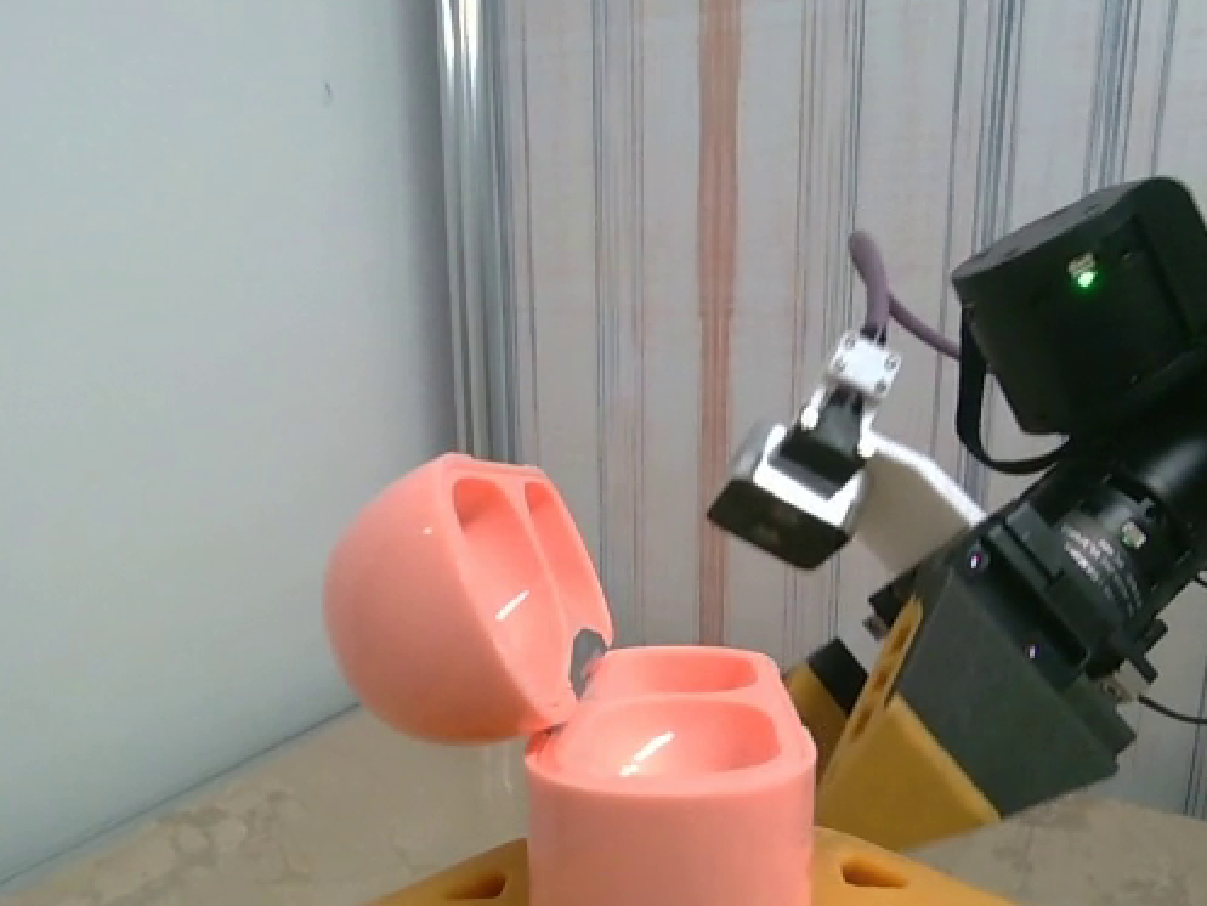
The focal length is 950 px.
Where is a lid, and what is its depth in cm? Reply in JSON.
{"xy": [467, 615], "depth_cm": 6.1}
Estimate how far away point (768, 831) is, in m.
0.06
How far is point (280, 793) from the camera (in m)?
0.69
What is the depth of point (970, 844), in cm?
62.1
